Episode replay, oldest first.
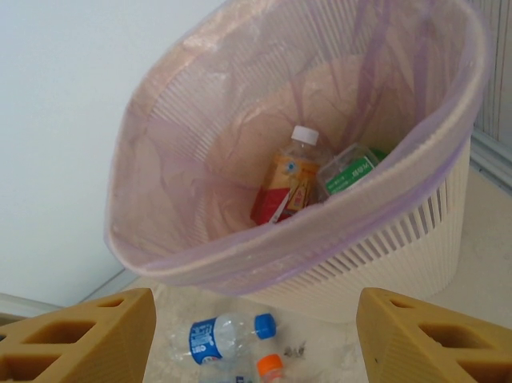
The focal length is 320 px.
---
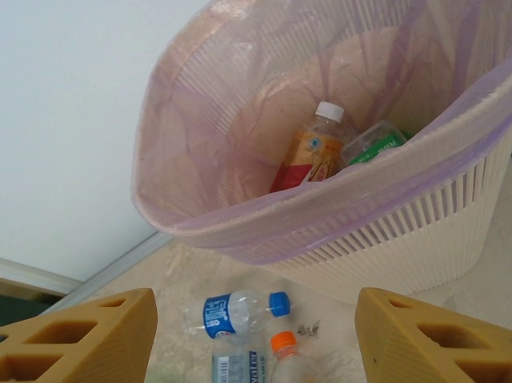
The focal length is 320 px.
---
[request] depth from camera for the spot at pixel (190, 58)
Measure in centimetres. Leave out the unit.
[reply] 31.0
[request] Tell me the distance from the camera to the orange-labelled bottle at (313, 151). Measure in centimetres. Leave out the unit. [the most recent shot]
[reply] 34.7
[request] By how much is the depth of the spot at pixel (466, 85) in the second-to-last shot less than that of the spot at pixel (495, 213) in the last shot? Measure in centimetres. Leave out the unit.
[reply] 23.6
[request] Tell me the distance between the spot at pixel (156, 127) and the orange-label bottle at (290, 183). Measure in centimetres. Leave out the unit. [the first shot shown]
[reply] 15.3
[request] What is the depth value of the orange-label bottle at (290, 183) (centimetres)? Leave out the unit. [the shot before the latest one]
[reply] 35.4
